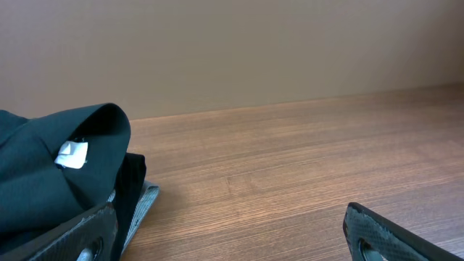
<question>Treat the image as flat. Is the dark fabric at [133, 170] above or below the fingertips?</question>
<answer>The dark fabric at [133, 170] appears above the fingertips in the image.</answer>
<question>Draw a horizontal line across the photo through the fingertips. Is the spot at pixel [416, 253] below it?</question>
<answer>Yes.</answer>
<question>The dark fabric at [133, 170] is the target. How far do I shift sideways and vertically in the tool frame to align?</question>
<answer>Shift 12.9 cm left and 10.8 cm down.</answer>
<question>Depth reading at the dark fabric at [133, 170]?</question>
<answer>Depth: 30.6 cm.</answer>
